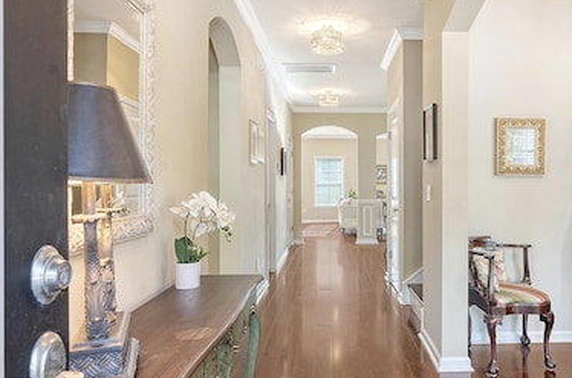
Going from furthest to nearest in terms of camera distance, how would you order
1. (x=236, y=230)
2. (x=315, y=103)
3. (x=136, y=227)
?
(x=315, y=103)
(x=236, y=230)
(x=136, y=227)

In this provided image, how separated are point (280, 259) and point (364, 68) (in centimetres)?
315

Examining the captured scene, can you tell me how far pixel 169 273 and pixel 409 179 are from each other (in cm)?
303

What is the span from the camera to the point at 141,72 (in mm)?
1940

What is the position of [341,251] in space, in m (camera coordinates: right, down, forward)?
(1.06, 1.16, 8.42)

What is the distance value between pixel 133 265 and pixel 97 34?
871 millimetres

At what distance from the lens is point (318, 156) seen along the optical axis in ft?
47.0

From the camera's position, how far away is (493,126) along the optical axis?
3537 mm

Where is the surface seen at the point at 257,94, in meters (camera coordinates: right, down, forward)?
(-0.28, -1.02, 4.98)

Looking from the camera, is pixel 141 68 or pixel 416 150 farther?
pixel 416 150

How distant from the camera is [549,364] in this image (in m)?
2.99

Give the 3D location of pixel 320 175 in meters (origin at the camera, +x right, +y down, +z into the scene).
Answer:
(1.14, -0.44, 14.41)

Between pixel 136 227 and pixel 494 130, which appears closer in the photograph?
pixel 136 227

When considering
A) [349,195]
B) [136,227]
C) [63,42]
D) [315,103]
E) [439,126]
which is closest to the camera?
[63,42]

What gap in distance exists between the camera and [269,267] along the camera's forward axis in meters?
6.24

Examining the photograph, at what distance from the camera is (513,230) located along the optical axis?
3534 mm

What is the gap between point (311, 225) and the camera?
13.5 meters

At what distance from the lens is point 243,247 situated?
421cm

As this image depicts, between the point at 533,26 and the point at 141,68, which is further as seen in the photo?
the point at 533,26

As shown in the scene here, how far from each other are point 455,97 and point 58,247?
2824mm

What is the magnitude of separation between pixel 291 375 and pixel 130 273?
1.67 m

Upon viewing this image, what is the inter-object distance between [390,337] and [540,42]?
2729 mm

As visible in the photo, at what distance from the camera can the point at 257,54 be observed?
196 inches
